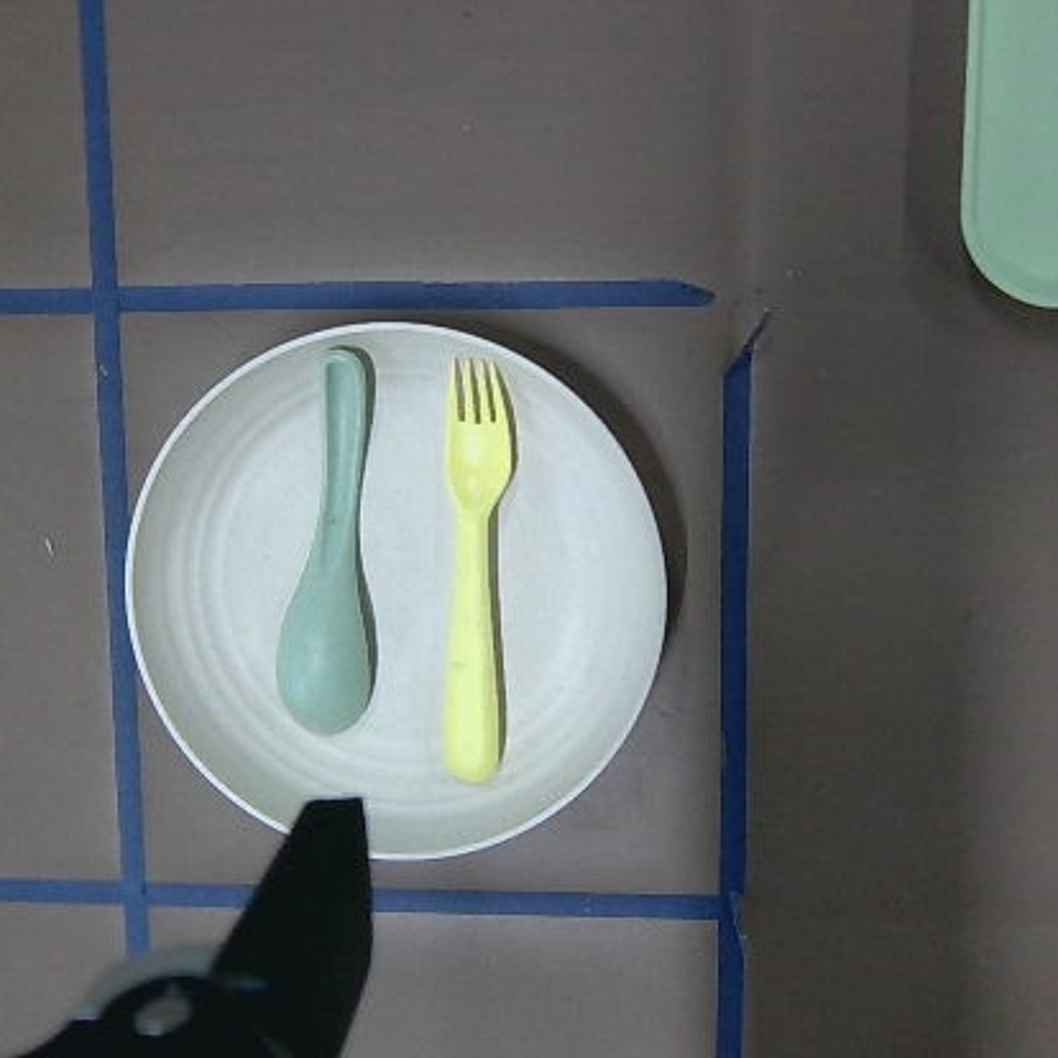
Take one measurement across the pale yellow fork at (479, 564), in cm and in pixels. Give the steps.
Real size: about 16.3 cm
Edges: (479, 359), (479, 783)
Size in pixels = 783 - 359 = 424 px
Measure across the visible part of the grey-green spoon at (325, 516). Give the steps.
Real size: about 15.1 cm
Edges: (325, 356), (325, 734)
Size in pixels = 734 - 356 = 378 px
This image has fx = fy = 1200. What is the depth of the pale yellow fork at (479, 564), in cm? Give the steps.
Distance from the camera = focal length * real size / size in pixels = 1200 * 16.3 / 424 = 46.1 cm
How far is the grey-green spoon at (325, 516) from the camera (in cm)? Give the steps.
Distance from the camera = focal length * real size / size in pixels = 1200 * 15.1 / 378 = 47.9 cm
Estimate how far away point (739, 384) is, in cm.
45.1
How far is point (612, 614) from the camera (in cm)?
46.5
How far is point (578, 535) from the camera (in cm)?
46.1
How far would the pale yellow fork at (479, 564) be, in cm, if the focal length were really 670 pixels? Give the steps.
Distance from the camera = focal length * real size / size in pixels = 670 * 16.3 / 424 = 25.8 cm
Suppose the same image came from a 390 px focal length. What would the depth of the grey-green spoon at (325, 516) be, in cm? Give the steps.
Distance from the camera = focal length * real size / size in pixels = 390 * 15.1 / 378 = 15.6 cm
